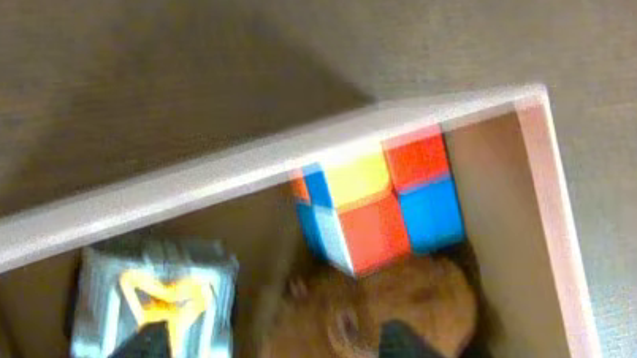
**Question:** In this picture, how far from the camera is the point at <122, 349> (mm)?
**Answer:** 77

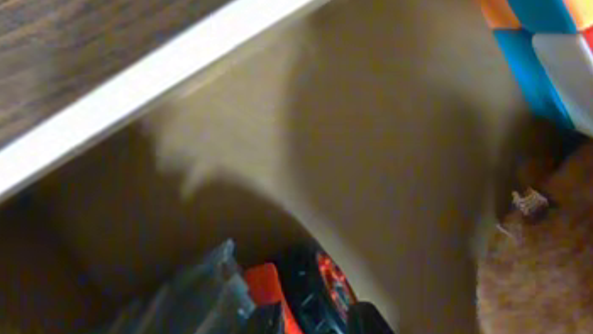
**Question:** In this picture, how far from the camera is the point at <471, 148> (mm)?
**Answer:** 143

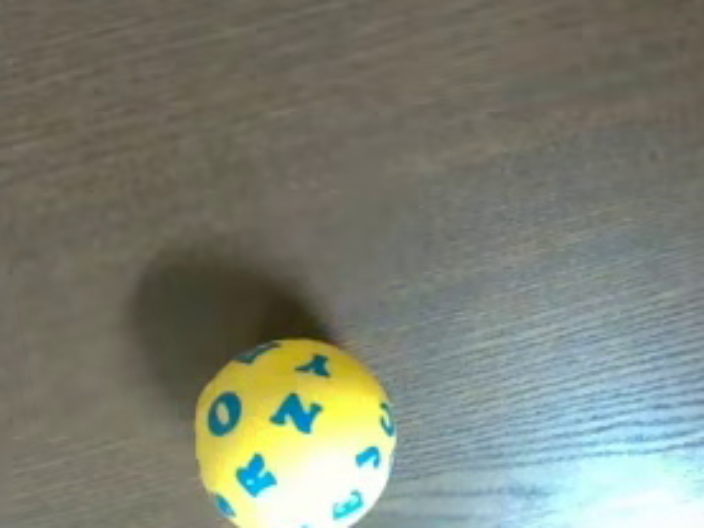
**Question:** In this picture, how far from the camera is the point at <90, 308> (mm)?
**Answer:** 297

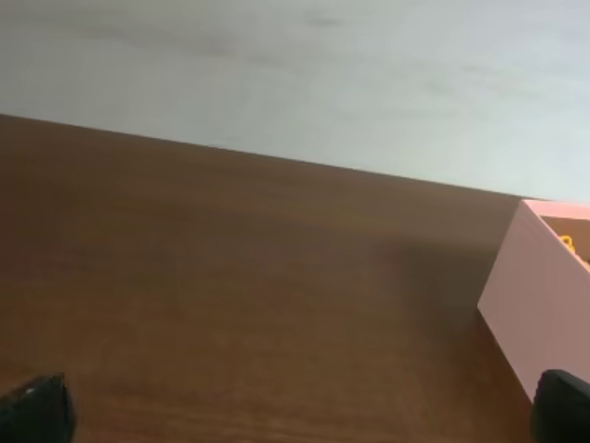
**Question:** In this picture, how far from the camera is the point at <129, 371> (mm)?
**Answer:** 304

